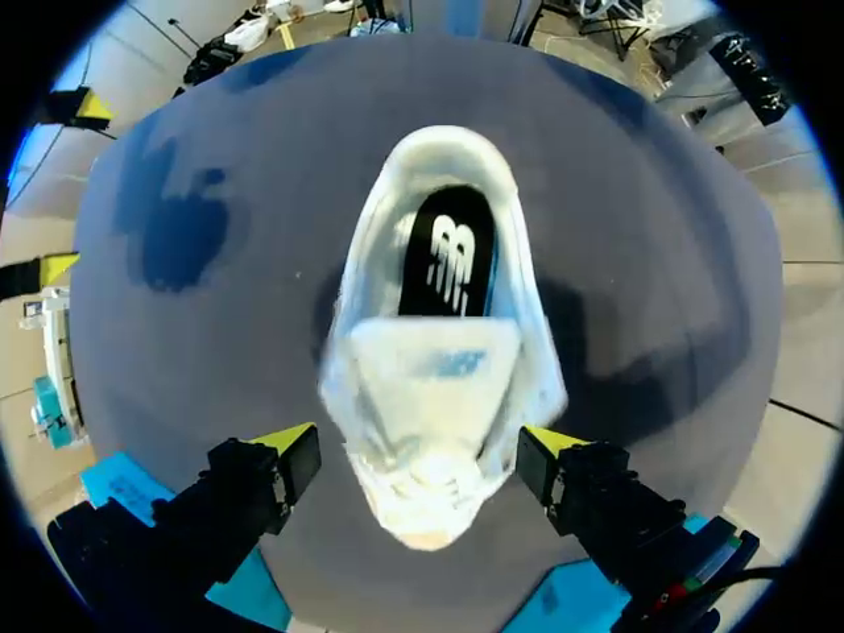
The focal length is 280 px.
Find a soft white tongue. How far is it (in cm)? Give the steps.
Location: (435, 372)
Endpoints: (363, 388), (506, 390)
Apparent span = √((506 - 363)² + (390 - 388)²) = 143 px
Actual span ≈ 6.4 cm
Distance = focal length × actual span / apparent span = 280 × 6.4 / 143 = 12.5 cm
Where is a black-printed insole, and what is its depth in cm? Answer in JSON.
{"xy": [450, 256], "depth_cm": 16.6}
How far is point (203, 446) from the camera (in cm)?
23.2
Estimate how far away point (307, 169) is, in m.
0.205
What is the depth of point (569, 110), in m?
0.191
